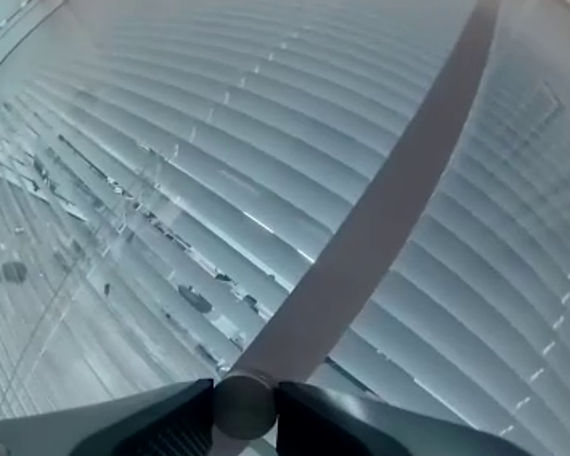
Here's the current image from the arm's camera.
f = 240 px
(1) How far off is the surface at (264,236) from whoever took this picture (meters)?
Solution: Close to 0.168 m.
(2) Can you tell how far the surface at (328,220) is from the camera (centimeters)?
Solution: Estimated at 16.5 cm.
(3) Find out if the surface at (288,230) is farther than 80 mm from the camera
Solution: yes
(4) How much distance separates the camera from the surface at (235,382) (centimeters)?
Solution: Close to 8.5 cm.
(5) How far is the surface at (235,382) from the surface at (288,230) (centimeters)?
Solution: That's roughly 10.5 cm.
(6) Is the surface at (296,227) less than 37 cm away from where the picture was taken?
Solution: yes
